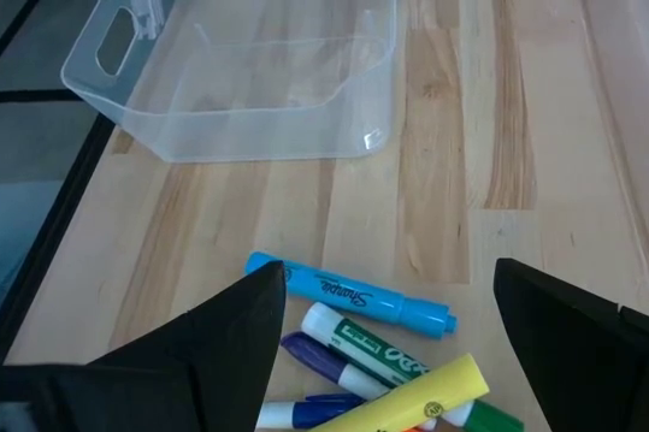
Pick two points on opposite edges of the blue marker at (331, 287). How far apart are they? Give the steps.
True size ≈ 12.1 cm
Edge pixels: (246, 262), (456, 326)
Apparent size = √((456 − 246)² + (326 − 262)²) = 220 px
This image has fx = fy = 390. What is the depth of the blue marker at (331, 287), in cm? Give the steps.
Depth = focal length × true size / apparent size = 390 × 12.1 / 220 = 21.4 cm
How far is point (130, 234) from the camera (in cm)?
26.4
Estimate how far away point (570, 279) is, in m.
0.216
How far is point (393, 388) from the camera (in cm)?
18.9
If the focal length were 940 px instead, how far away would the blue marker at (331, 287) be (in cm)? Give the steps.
Depth = focal length × true size / apparent size = 940 × 12.1 / 220 = 51.7 cm
